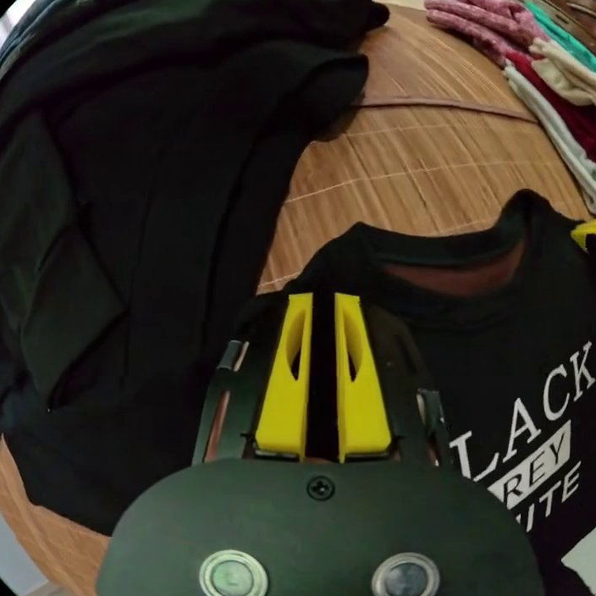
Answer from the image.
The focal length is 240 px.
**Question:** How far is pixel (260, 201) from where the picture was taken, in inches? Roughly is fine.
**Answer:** Roughly 7 inches from the viewpoint.

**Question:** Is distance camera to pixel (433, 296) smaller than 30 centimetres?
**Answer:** yes

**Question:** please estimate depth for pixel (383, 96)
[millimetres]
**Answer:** Somewhere near 227 millimetres.

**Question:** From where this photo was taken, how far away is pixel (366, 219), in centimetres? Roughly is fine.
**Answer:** Pixel (366, 219) sits about 20 centimetres away.

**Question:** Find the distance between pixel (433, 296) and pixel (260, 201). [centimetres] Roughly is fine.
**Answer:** About 16 centimetres apart.

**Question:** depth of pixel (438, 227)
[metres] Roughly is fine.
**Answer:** The depth is 0.19 metres.

